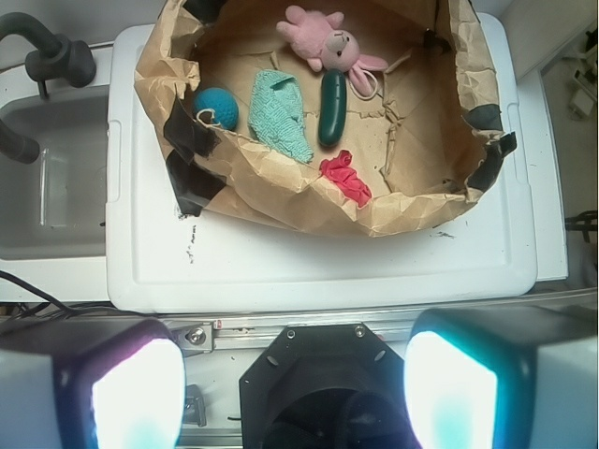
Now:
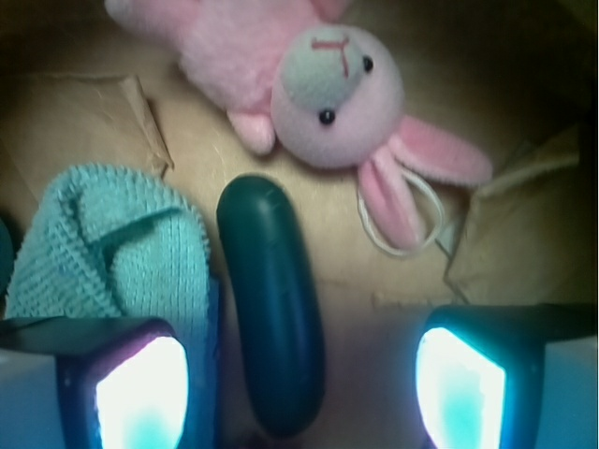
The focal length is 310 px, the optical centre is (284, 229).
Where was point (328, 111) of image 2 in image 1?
[339, 51]
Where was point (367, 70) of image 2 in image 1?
[348, 40]
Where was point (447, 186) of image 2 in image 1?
[376, 72]
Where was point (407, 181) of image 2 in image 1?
[364, 72]
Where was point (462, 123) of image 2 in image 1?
[380, 55]
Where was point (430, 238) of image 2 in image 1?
[374, 91]
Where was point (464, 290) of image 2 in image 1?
[389, 106]
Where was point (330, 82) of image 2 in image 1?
[339, 43]
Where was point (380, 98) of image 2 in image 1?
[352, 47]
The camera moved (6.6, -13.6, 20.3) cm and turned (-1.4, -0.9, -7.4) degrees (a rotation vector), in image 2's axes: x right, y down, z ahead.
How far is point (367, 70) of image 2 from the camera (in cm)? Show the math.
Match in image 1: (348, 40)
Lens distortion: too large to triangulate
Estimated depth ≈ 7.3 cm
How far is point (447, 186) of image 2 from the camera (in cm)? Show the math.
Match in image 1: (376, 72)
Lens distortion: small
With the camera's turn undone = (376, 72) rotated by (1.4, 0.9, 7.4) degrees = (403, 75)
Shift in y = 75 - 186 = -111 px
Pixels from centre = 75 - 229 = -154 px
Depth = (focal length × move down - pixels from centre × move ahead) / shift = (310 × (-13.6) - (-154) × 20.3) / (-111) = (-4216 - (-3126.2)) / (-111) = -1089.8 / (-111) = 9.8 cm
